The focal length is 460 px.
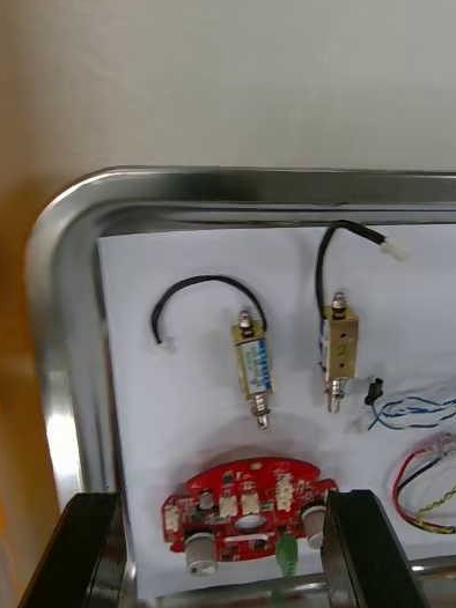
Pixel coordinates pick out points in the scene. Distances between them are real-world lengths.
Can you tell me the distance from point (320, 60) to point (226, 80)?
0.036 m

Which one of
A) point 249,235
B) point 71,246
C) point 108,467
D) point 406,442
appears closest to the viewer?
point 71,246

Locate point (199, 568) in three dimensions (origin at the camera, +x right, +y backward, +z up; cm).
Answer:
(-1.4, -22.8, -13.2)

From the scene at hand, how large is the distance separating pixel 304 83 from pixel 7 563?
0.262 metres

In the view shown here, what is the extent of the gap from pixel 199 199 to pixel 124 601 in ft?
0.738

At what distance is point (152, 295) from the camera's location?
0.191m

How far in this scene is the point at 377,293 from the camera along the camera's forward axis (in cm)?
20.5

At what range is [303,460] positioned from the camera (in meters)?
0.238

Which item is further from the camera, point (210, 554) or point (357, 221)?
point (210, 554)

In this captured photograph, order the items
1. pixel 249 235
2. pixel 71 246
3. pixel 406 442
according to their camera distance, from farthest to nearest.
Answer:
pixel 406 442 > pixel 249 235 > pixel 71 246

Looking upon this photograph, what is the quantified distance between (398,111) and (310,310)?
8.9 centimetres

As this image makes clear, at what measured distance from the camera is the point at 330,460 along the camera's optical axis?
0.241 meters

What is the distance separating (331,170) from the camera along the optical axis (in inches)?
6.01

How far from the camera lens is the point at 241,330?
0.193m

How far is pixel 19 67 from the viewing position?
0.506 ft

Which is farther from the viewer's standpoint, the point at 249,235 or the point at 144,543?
the point at 144,543

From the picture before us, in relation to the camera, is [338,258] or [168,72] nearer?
[168,72]

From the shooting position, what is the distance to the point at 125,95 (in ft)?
0.531

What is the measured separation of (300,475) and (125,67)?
0.638 ft

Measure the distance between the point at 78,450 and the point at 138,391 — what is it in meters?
0.036

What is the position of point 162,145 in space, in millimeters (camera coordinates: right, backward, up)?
(-25, -170, 60)

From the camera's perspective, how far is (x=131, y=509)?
0.235 metres

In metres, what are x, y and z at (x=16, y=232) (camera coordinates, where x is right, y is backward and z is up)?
(-0.083, -0.176, 0.028)
